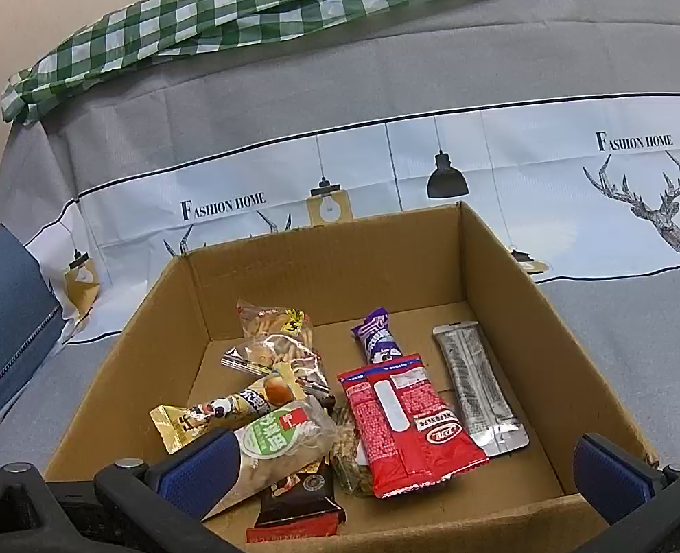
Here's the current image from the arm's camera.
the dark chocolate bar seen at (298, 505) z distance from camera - 285 millimeters.
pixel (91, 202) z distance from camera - 720 millimeters.
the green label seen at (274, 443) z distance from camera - 299 millimeters.
